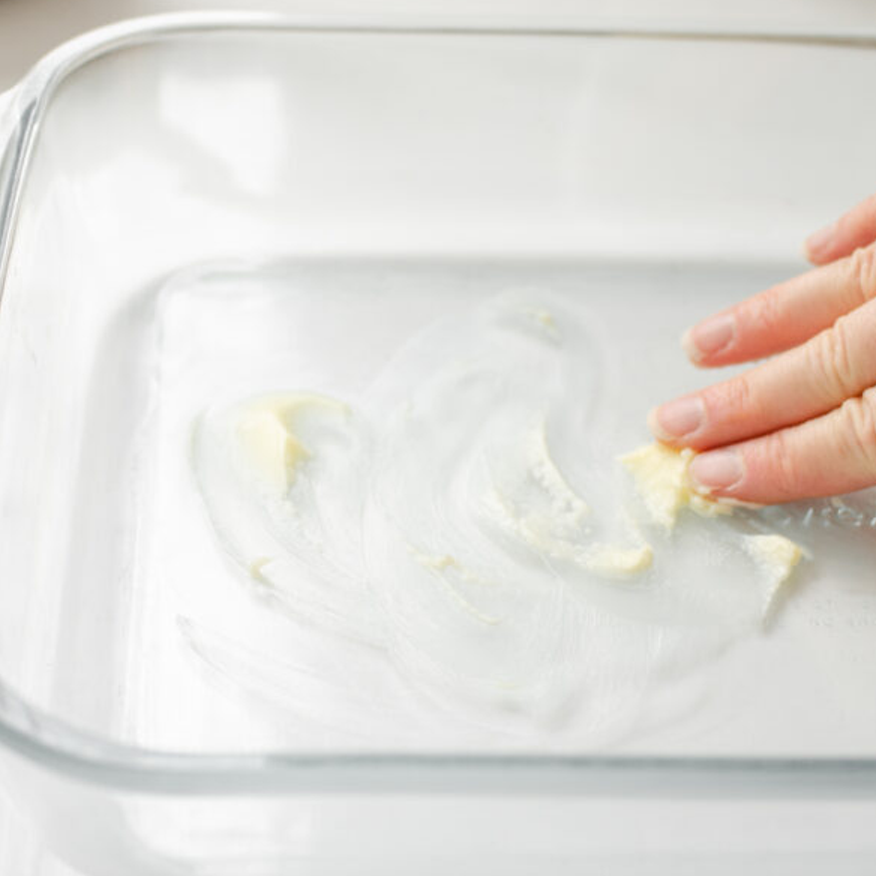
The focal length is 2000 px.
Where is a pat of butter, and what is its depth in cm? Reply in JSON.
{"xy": [668, 483], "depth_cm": 46.1}
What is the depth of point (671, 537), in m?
0.455
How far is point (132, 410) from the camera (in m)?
0.469
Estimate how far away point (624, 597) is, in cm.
44.3
